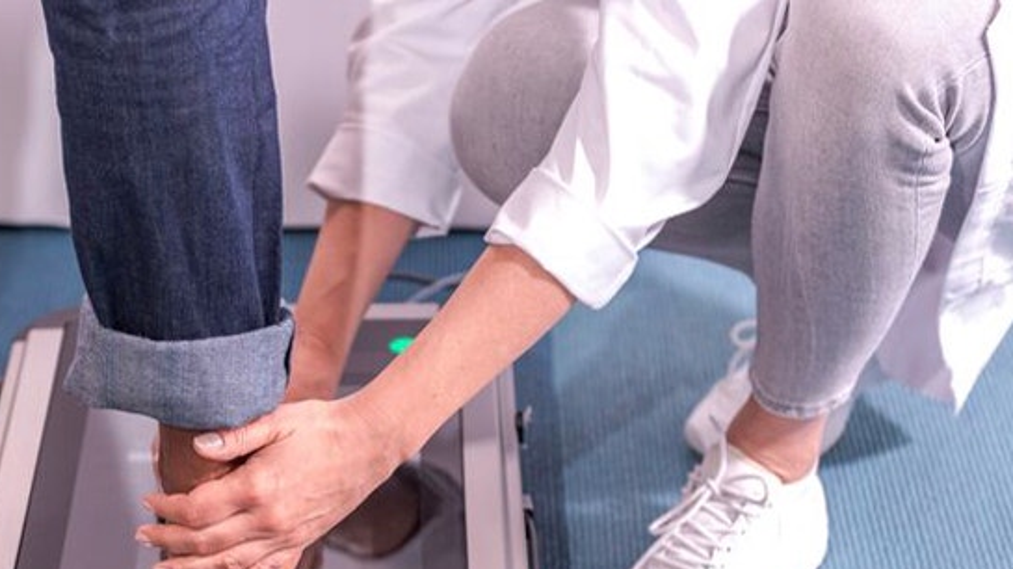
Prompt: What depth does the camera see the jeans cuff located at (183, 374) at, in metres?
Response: That's 2.006 metres.

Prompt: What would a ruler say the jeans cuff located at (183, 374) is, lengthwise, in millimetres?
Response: 154 millimetres.

